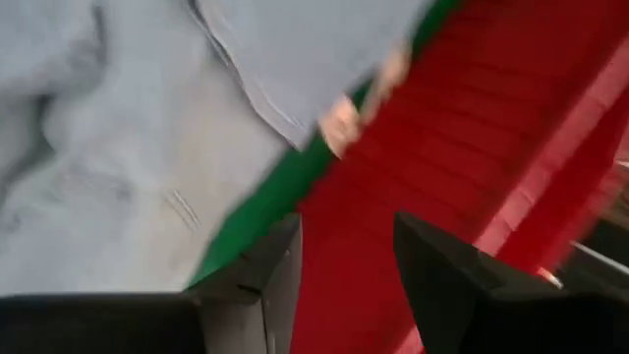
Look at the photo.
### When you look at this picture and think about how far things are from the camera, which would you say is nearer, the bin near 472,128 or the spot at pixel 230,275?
spot at pixel 230,275

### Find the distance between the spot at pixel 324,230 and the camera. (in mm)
387

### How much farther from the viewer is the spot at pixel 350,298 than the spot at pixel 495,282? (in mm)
270

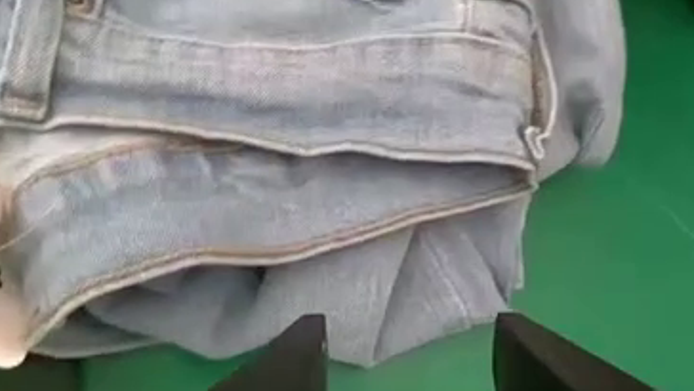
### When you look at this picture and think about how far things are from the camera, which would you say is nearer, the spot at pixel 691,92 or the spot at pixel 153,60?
spot at pixel 153,60

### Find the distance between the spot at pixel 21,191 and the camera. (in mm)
161

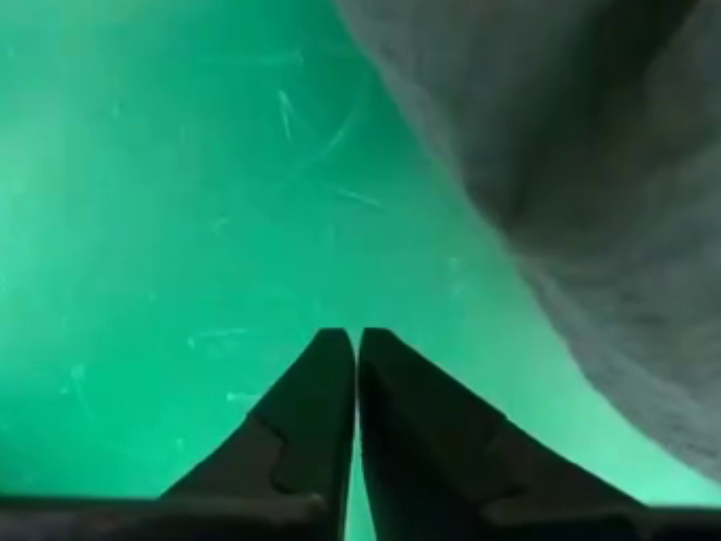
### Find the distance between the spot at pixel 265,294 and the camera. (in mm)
152

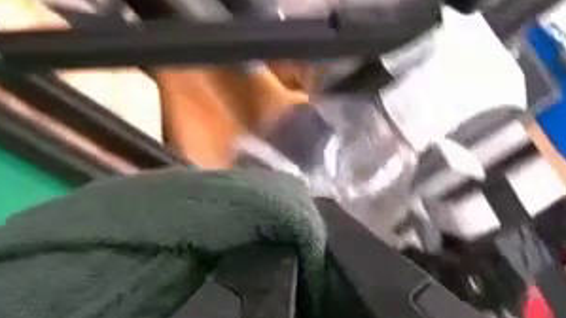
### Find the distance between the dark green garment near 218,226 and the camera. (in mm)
90

